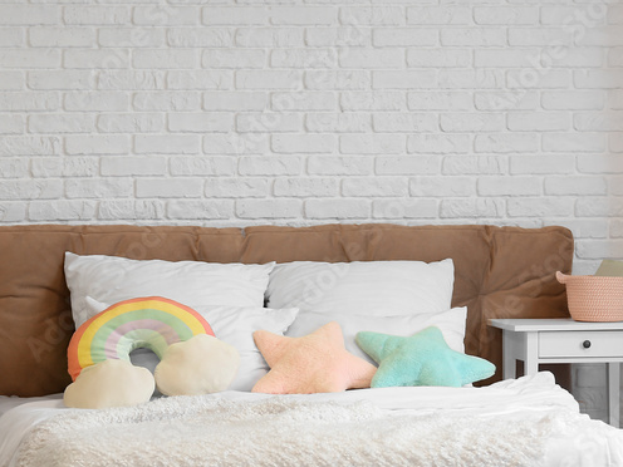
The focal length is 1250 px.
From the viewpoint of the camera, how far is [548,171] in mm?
4523

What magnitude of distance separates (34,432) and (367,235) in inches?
61.0

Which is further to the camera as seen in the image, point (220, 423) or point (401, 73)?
point (401, 73)

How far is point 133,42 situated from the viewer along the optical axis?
4263mm

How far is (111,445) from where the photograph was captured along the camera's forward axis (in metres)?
2.96

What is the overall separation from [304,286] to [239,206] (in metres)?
0.44

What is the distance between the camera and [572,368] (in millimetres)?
4501

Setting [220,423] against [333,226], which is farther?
[333,226]

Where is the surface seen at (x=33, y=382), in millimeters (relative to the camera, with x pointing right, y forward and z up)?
(-911, 4035, -487)

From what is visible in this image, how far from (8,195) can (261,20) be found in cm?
106

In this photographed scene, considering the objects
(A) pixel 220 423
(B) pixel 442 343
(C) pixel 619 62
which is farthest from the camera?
(C) pixel 619 62

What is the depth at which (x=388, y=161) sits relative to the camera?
4430 millimetres

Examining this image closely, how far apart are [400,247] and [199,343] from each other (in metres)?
0.96

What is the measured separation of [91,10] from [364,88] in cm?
98

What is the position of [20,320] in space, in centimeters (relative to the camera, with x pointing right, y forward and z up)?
(-95, 404, -28)

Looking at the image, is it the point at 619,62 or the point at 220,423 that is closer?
the point at 220,423

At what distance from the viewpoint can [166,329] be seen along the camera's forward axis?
3702mm

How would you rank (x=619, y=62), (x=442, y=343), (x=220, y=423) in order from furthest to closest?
(x=619, y=62) → (x=442, y=343) → (x=220, y=423)

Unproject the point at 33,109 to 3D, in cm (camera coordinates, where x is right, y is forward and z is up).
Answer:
(-94, 420, 42)

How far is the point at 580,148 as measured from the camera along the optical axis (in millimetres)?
4539

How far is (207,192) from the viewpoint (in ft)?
14.2

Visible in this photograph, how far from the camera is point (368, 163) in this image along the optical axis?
14.5 ft

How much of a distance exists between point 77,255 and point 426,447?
5.10 feet
